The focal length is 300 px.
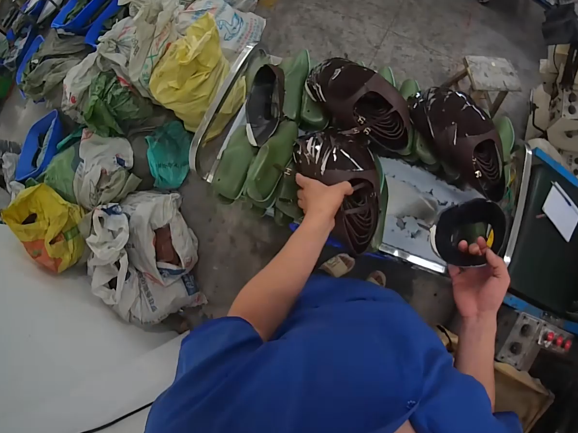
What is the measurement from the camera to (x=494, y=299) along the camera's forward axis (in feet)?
1.28

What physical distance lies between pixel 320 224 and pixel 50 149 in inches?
85.28

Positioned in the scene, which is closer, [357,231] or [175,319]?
[357,231]

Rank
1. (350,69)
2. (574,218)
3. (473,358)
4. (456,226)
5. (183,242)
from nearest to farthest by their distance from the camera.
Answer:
(473,358), (456,226), (350,69), (574,218), (183,242)

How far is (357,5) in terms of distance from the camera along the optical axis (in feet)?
5.87

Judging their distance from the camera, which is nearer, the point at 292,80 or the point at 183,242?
the point at 292,80

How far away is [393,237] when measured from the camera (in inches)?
32.67

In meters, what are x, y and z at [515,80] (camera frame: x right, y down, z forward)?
(1.208, -0.724, 1.130)

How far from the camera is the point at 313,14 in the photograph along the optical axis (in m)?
1.82

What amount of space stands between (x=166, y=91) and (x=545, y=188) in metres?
1.74

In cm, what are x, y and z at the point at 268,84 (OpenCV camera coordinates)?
(-6.8, -39.4, 82.8)

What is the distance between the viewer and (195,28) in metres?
1.18

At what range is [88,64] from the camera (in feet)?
4.67

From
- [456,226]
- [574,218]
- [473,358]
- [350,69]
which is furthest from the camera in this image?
[574,218]

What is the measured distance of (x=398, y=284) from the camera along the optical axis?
1521 millimetres

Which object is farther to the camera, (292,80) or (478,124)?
(292,80)

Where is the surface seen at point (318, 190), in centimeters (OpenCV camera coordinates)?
(5.9, -5.2, 59.9)

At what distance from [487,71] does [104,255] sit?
2.13 m

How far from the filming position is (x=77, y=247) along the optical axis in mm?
1460

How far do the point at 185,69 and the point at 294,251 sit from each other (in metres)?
1.08

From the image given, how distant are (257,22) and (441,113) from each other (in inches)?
62.81

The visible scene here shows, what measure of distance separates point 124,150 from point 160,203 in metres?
0.56

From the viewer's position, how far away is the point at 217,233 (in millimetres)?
1723
